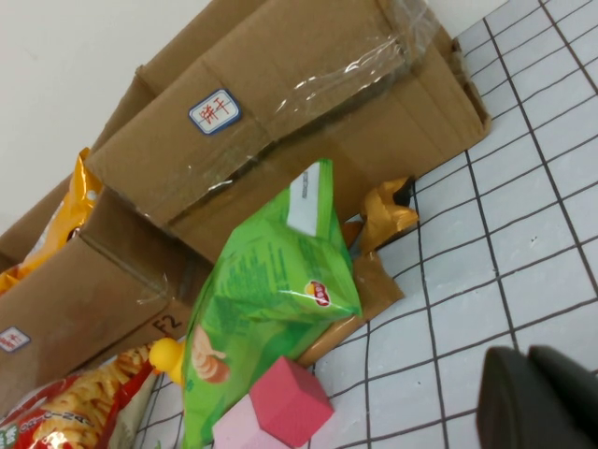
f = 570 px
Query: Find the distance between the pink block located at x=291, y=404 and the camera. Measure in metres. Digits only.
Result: 0.360
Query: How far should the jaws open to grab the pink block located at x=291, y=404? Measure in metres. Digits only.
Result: 0.050
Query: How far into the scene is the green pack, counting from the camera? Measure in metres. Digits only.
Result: 0.332
